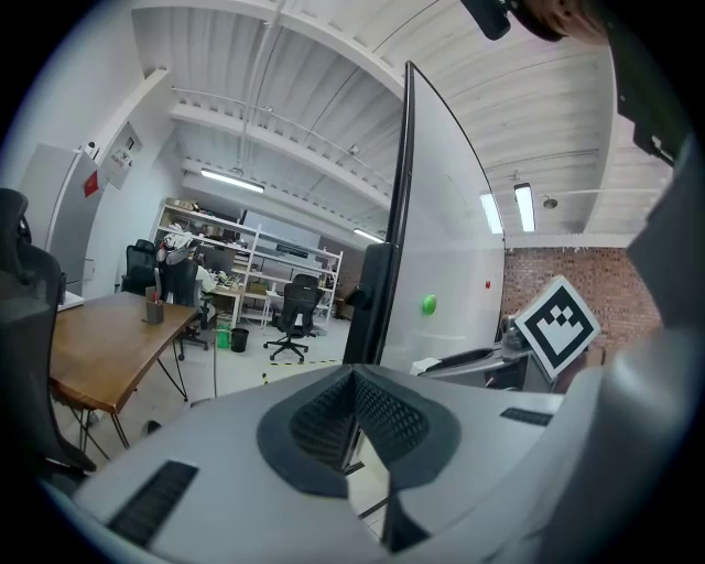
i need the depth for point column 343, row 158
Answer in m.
About 2.439 m
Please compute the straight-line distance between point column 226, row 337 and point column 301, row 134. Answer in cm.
About 328.5 cm
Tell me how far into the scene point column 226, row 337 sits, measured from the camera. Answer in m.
About 2.075 m
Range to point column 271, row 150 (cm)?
About 235.8 cm
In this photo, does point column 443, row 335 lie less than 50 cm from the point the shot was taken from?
Yes
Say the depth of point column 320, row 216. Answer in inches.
About 183.2 in
